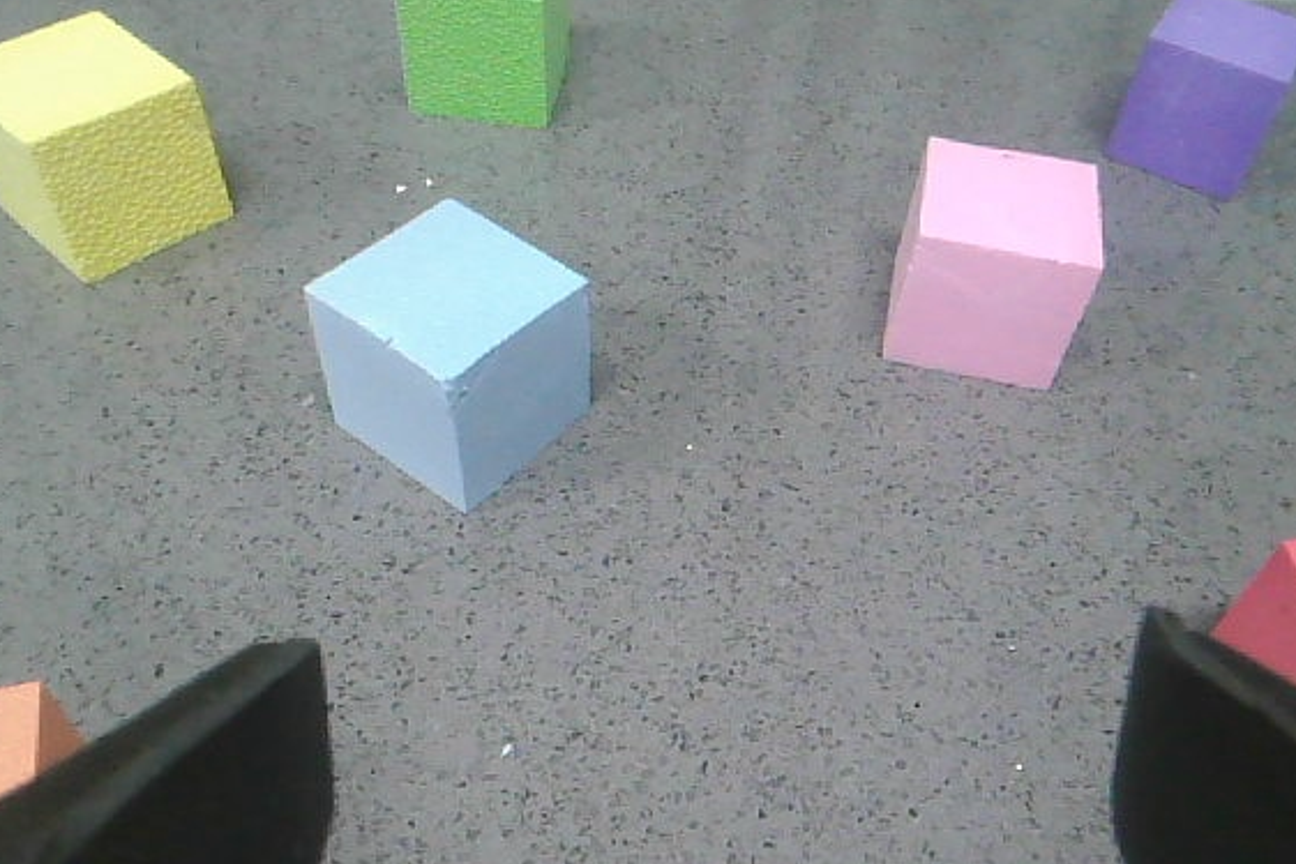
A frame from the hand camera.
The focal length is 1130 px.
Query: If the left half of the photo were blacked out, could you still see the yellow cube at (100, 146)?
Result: no
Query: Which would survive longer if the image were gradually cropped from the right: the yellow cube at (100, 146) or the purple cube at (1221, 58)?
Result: the yellow cube
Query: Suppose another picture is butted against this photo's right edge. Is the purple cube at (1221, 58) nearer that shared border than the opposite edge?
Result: yes
